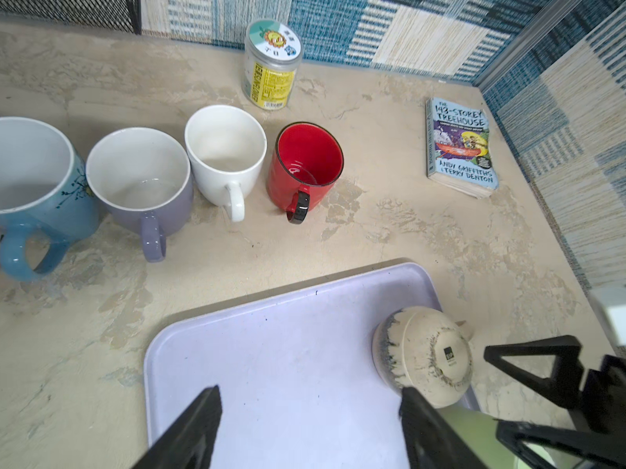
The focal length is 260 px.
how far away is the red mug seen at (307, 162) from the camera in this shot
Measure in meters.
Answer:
Somewhere near 0.390 m.
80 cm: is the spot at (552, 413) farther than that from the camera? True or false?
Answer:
false
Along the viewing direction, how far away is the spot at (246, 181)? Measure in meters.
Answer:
Somewhere near 0.282 m.
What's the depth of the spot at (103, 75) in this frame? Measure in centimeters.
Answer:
That's 36.1 cm.
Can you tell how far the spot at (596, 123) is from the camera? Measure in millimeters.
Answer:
Depth: 532 mm.
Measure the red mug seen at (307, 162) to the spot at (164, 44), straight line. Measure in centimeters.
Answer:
approx 29.8 cm
